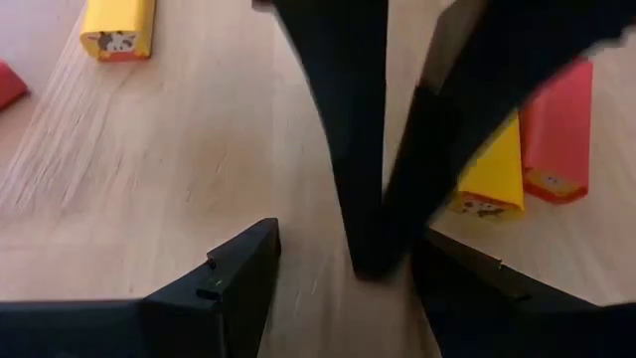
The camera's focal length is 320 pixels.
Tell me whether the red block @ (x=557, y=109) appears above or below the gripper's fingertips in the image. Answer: above
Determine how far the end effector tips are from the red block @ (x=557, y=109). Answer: 8.5 cm
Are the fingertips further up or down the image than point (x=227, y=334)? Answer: up
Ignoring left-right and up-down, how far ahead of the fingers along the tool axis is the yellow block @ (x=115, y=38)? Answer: 3.7 cm
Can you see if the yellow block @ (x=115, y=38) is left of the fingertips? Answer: yes
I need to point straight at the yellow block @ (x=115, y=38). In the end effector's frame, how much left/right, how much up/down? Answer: 8.9 cm left, then 6.6 cm up
